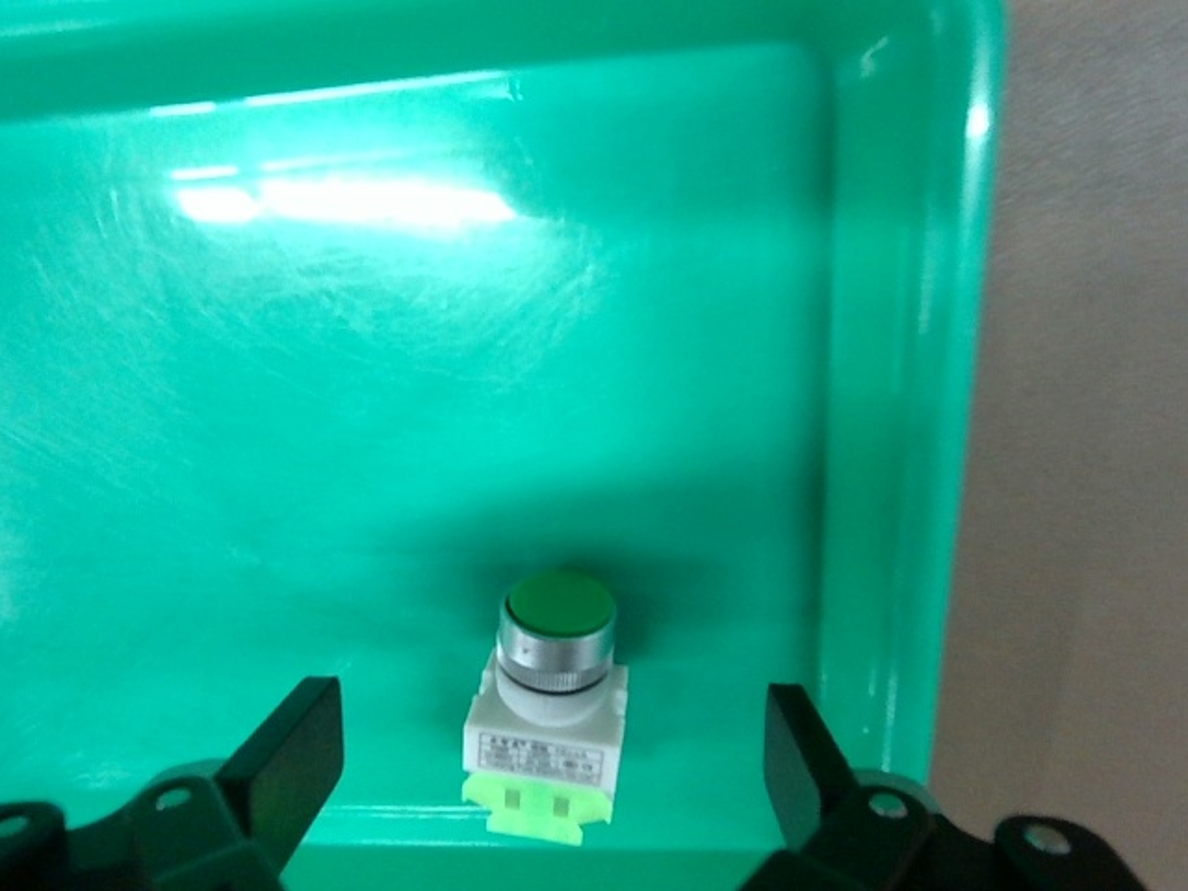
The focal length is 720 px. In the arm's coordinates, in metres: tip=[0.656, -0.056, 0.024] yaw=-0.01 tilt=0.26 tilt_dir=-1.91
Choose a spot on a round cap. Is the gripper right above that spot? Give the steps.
Round cap: pixel (554, 648)
Going straight down, the gripper lands at: (554, 725)
Gap right in the picture ≈ 0.001 m
Gap up in the picture ≈ 0.023 m
Picture right, in the arm's axes = (cos(yaw), sin(yaw)) = (cos(-0.01), sin(-0.01)) = (1.000, -0.010)
Picture up, in the arm's axes = (-sin(yaw), cos(yaw)) = (0.010, 1.000)
Move = gap right × picture right + gap up × picture up = 0.001 × (1.000, -0.010) + 0.023 × (0.010, 1.000) = (0.001, 0.023) m
Target = tip + move = (0.656, -0.056) + (0.001, 0.023) = (0.657, -0.033) m
Length of the move = √(0.001² + 0.023²) = 0.023 m
Lined up (within 0.02 m)? 0.023 ≥ 0.02, so no
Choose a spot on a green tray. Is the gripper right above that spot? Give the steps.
Green tray: pixel (411, 305)
Going straight down, the gripper lands at: (554, 725)
Gap right in the picture ≈ -0.031 m
Gap up in the picture ≈ 0.093 m
Picture right, in the arm's axes = (cos(yaw), sin(yaw)) = (cos(-0.01), sin(-0.01)) = (1.000, -0.010)
Picture up, in the arm's axes = (-sin(yaw), cos(yaw)) = (0.010, 1.000)
Move = gap right × picture right + gap up × picture up = -0.031 × (1.000, -0.010) + 0.093 × (0.010, 1.000) = (-0.030, 0.093) m
Target = tip + move = (0.656, -0.056) + (-0.030, 0.093) = (0.626, 0.037) m
Length of the move = √((-0.030)² + 0.093²) = 0.098 m
Lined up (within 0.02 m)? 0.098 ≥ 0.02, so no
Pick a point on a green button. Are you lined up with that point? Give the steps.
Green button: pixel (559, 604)
Going straight down, the gripper lands at: (554, 725)
Gap right in the picture ≈ 0.001 m
Gap up in the picture ≈ 0.027 m
Picture right, in the arm's axes = (cos(yaw), sin(yaw)) = (cos(-0.01), sin(-0.01)) = (1.000, -0.010)
Picture up, in the arm's axes = (-sin(yaw), cos(yaw)) = (0.010, 1.000)
Move = gap right × picture right + gap up × picture up = 0.001 × (1.000, -0.010) + 0.027 × (0.010, 1.000) = (0.001, 0.027) m
Target = tip + move = (0.656, -0.056) + (0.001, 0.027) = (0.657, -0.029) m
Length of the move = √(0.001² + 0.027²) = 0.027 m
Lined up (within 0.02 m)? 0.027 ≥ 0.02, so no
